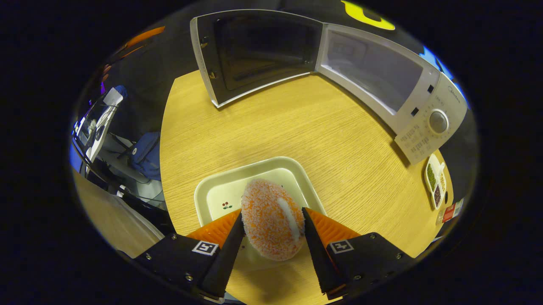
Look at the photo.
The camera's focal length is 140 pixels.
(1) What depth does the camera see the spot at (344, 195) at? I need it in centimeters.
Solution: The camera is 16.5 cm from the spot at (344, 195).
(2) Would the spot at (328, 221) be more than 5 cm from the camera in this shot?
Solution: Yep
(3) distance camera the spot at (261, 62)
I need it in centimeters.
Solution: Somewhere near 21.4 cm.
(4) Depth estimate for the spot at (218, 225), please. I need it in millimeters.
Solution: About 102 mm.
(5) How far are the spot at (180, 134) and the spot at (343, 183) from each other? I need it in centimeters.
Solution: Around 29.7 cm.
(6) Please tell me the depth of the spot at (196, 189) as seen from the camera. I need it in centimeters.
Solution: Depth: 15.0 cm.
